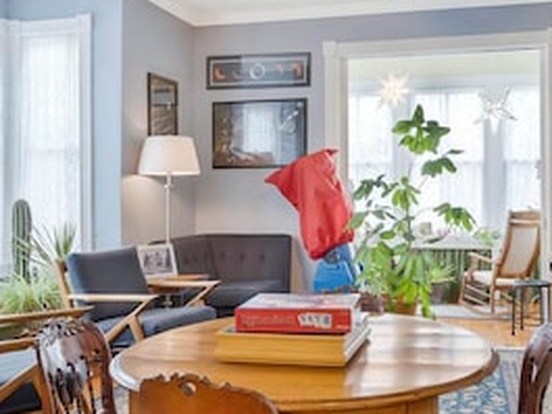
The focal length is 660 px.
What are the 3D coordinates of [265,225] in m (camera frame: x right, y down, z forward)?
(-0.08, 0.17, 5.95)

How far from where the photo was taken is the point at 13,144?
512cm

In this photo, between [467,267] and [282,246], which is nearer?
[282,246]

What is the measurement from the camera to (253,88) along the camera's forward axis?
5.95 m

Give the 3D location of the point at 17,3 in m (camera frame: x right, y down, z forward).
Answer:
(-1.94, -1.55, 5.13)

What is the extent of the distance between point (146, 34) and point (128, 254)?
187 cm

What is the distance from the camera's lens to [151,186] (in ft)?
17.9

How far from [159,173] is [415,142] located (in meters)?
2.07

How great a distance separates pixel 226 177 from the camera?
239 inches

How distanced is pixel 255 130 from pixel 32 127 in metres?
1.85

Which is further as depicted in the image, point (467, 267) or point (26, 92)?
point (467, 267)

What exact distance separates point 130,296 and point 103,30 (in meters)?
2.14

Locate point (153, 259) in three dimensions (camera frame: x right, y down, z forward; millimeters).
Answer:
(-891, 381, 4942)

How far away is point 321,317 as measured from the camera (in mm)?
1619

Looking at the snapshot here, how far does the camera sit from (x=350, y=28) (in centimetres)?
567

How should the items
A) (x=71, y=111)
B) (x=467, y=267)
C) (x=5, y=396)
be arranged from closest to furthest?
(x=5, y=396) < (x=71, y=111) < (x=467, y=267)

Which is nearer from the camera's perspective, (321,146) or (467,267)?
(321,146)

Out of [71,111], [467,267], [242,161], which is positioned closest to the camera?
[71,111]

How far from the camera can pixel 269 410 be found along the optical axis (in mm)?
1244

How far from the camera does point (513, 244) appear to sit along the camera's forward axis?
19.7 ft

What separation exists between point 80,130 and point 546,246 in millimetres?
3777

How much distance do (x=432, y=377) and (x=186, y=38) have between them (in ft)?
16.5

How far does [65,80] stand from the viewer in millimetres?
5037
